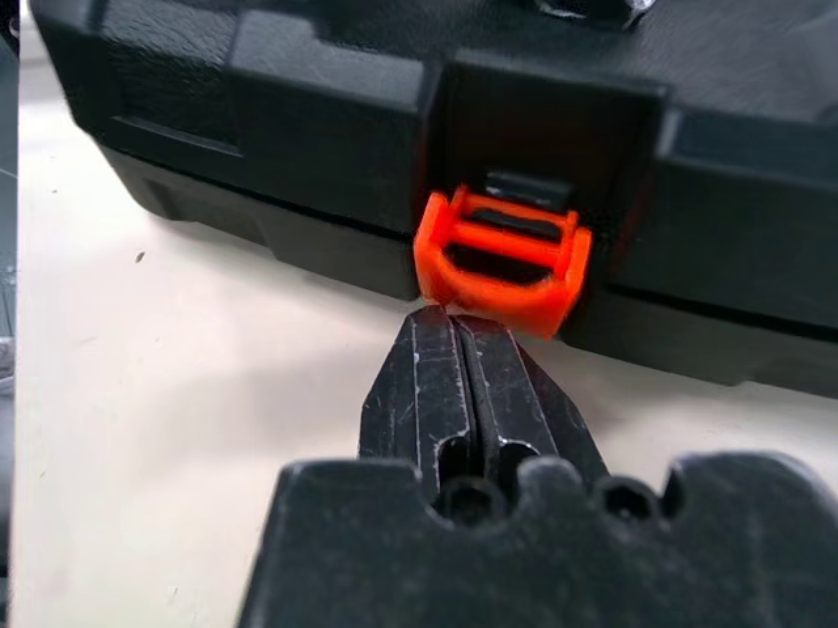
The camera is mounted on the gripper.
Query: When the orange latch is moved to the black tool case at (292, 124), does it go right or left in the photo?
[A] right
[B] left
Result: B
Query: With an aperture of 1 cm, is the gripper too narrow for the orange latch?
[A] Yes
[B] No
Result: A
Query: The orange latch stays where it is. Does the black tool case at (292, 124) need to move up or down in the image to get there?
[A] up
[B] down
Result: B
